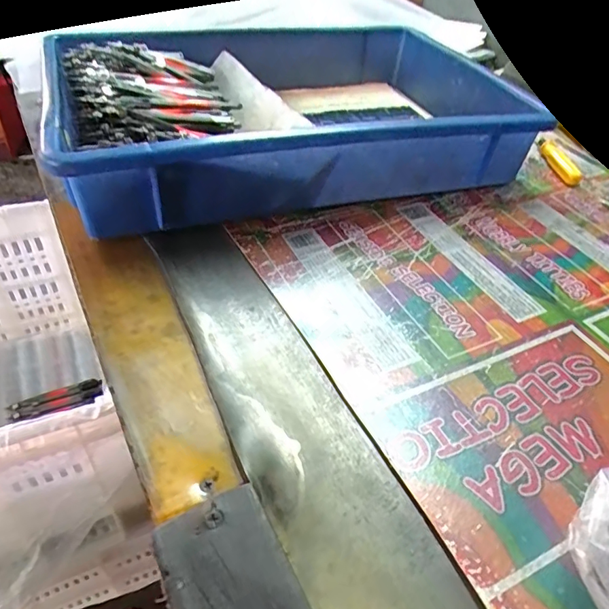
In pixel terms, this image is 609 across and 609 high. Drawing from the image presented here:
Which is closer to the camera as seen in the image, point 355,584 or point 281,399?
point 355,584

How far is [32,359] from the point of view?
0.659 m

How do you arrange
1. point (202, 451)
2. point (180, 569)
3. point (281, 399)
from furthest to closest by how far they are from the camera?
1. point (281, 399)
2. point (202, 451)
3. point (180, 569)

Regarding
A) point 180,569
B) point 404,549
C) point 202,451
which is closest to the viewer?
point 180,569

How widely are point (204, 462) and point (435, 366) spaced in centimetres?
15.3

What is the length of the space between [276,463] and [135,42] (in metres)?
0.410

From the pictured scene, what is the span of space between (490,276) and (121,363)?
0.274 metres

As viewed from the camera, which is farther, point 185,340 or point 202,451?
point 185,340

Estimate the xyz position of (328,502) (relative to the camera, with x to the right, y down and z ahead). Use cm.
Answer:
(1.2, 9.7, 23.8)

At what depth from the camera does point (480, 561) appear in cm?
22.4

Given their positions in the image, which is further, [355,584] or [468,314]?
[468,314]

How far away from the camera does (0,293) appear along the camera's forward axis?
2.105 feet

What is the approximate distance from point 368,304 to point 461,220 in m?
0.147

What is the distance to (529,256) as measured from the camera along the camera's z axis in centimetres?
40.0

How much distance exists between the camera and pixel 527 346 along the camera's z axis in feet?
1.074

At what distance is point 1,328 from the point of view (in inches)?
26.87

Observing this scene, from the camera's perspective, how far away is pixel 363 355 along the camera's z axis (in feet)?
1.018

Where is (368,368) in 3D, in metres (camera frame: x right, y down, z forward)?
(0.040, 0.040, 0.303)

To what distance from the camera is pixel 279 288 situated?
0.350 m

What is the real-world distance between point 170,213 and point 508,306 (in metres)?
0.258

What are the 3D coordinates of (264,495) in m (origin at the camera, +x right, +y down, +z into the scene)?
(-0.019, 0.093, 0.238)

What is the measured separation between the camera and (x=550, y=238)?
42.3 centimetres

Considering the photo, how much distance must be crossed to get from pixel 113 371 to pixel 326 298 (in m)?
0.148
